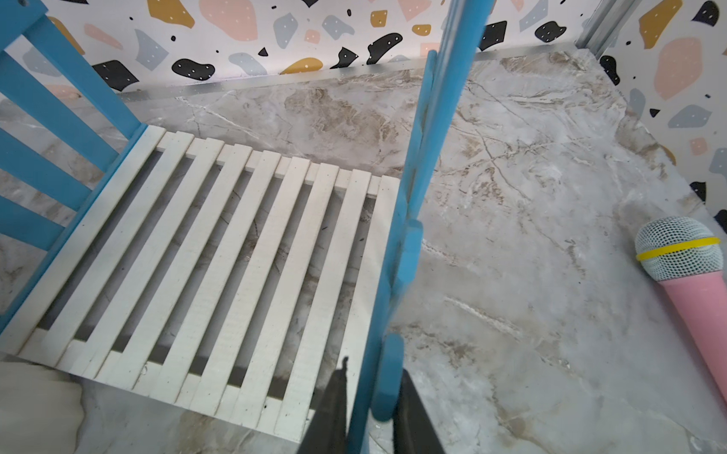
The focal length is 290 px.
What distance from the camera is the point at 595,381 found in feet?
0.744

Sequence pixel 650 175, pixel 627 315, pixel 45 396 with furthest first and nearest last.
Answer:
pixel 650 175 > pixel 627 315 > pixel 45 396

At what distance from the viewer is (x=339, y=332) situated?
23.8cm

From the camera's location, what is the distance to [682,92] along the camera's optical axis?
13.24 inches

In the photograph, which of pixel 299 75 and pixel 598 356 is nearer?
pixel 598 356

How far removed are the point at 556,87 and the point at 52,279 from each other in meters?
0.552

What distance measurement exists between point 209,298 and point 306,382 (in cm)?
10.2

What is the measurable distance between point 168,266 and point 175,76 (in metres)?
0.259

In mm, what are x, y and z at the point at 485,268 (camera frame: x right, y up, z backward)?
(113, -35, -264)

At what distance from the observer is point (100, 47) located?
338 millimetres

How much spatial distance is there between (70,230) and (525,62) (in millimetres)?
529

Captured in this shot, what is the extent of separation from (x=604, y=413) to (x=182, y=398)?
31.4cm

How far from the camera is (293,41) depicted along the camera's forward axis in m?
0.364

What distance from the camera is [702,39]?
0.310m

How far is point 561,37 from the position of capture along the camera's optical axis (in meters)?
0.418

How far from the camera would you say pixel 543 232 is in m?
0.278

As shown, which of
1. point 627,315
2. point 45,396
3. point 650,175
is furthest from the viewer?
point 650,175

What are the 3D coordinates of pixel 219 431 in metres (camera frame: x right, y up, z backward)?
(-0.104, -0.138, -0.214)

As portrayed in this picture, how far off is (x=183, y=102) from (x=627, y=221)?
1.659 feet

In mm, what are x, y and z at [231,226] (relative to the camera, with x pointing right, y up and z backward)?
(-120, 1, -266)

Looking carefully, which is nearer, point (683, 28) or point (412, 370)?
point (412, 370)

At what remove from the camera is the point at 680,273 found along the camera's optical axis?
0.743 feet
